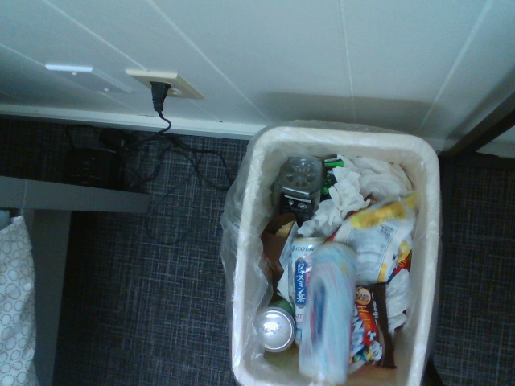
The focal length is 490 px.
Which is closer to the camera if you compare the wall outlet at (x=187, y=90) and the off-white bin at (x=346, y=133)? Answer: the off-white bin
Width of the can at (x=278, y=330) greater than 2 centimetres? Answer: yes
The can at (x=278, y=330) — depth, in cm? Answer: about 69.3 centimetres
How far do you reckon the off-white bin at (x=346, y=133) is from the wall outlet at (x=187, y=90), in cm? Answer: about 26.7 centimetres
